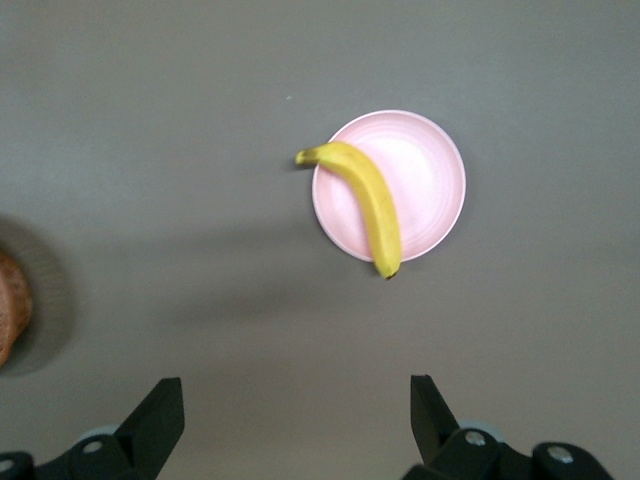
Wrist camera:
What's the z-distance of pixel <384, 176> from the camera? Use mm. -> 514 mm.
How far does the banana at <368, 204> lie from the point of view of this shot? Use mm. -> 499 mm.
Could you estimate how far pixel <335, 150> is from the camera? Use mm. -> 489 mm.
